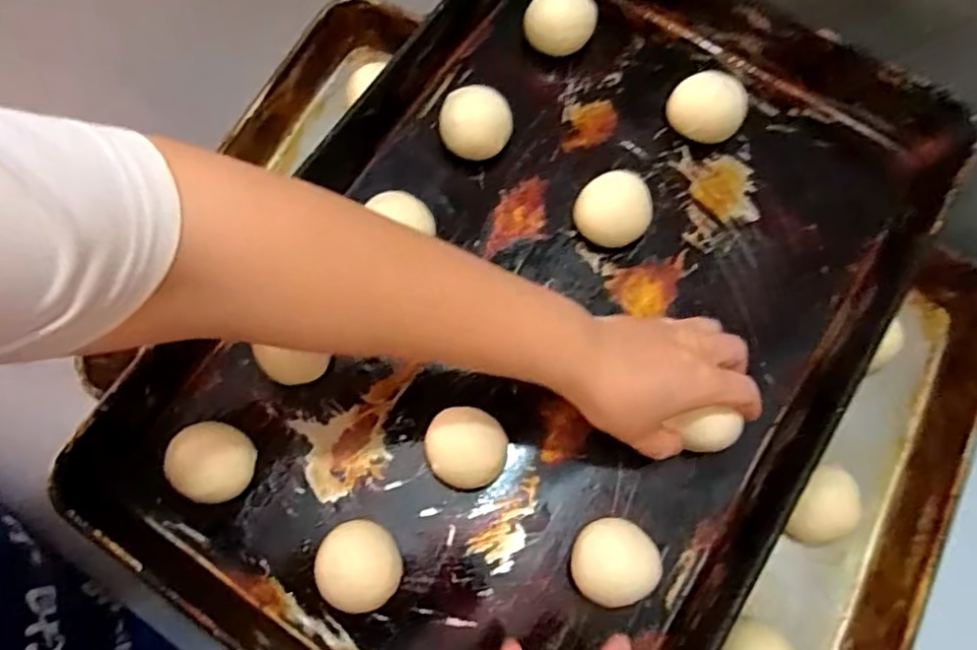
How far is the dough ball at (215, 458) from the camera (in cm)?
43.4
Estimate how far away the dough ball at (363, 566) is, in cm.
41.9
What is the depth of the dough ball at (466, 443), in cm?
43.9
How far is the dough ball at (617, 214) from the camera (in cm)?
49.1
